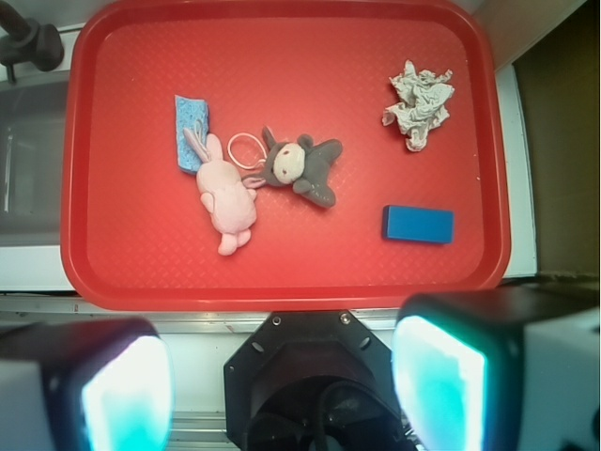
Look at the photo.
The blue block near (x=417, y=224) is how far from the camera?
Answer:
~279 mm.
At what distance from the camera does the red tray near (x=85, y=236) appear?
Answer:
~283 mm.
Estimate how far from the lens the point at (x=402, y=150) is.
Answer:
~295 mm.
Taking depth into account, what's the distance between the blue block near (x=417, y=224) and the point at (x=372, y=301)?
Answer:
~81 mm.
